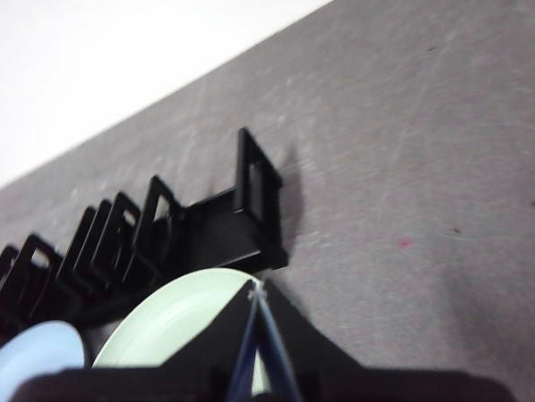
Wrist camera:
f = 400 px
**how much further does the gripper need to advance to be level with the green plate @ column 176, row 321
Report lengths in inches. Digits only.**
7.9

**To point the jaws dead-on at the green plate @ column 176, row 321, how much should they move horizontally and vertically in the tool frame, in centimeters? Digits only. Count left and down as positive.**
(7.7, 16.0)

